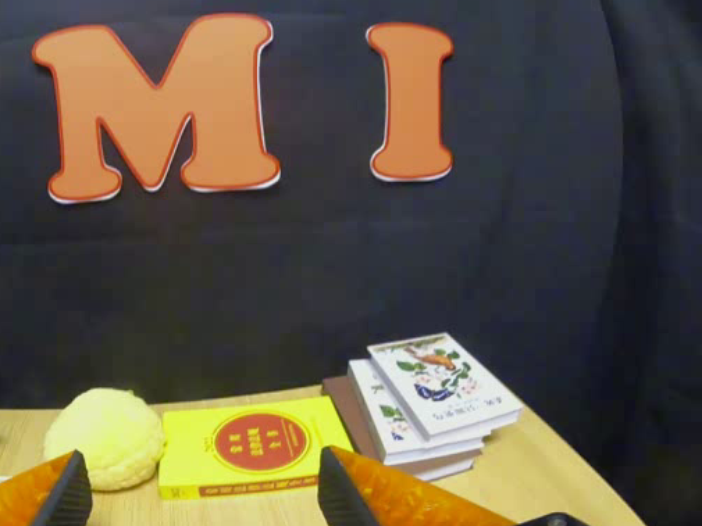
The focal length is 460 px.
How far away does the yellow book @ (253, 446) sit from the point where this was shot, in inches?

Approx. 21.9 in.

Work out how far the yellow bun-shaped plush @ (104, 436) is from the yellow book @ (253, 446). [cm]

Approx. 20.1 cm.

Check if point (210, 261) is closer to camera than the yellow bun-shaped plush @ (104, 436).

Nope.

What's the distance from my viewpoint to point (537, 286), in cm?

Approx. 92.4 cm.

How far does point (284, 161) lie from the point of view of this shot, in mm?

Approx. 683 mm.

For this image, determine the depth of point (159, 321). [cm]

Approx. 70.3 cm.

